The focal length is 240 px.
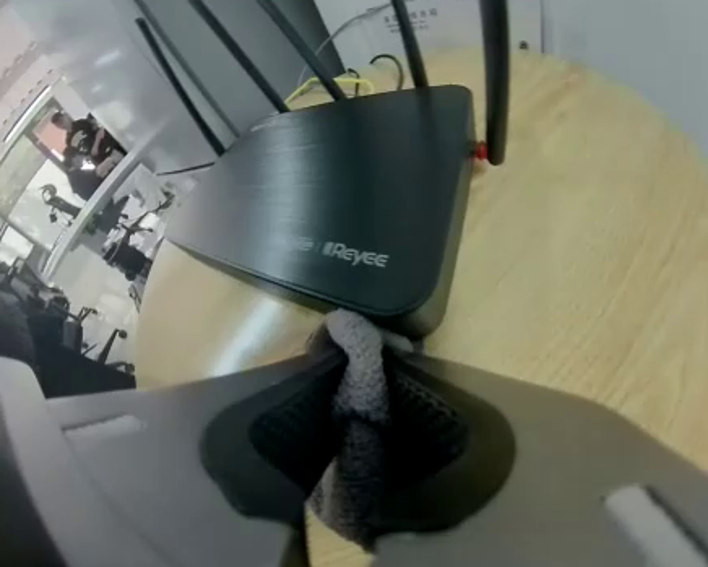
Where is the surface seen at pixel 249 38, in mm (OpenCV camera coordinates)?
(-234, -505, 335)

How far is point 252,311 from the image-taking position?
176 mm

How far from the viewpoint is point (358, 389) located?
0.09 m

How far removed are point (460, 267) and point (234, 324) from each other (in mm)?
160

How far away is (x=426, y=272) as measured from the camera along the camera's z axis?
0.296 ft

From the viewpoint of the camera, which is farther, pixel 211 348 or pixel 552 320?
pixel 211 348

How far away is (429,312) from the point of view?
100 mm

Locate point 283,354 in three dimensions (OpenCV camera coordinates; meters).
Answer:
(-0.043, 0.045, 0.151)

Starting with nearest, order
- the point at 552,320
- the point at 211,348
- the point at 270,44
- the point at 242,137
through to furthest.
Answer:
the point at 552,320
the point at 211,348
the point at 242,137
the point at 270,44

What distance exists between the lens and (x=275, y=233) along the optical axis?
131mm

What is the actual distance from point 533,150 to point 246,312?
0.805ft

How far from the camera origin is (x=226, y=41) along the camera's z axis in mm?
157

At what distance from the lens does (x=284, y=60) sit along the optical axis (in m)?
0.43

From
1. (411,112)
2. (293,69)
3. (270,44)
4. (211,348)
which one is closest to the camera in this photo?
(411,112)

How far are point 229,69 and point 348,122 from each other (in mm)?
416

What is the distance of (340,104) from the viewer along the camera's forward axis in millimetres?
174

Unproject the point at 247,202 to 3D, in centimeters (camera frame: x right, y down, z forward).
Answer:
(-7.5, -5.4, 15.7)

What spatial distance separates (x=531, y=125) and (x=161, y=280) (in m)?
0.41

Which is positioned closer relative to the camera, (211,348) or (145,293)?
(211,348)

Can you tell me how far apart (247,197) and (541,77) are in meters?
0.32

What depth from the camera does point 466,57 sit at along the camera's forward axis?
0.22m

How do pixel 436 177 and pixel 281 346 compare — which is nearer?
pixel 436 177

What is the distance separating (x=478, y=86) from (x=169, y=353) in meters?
0.40
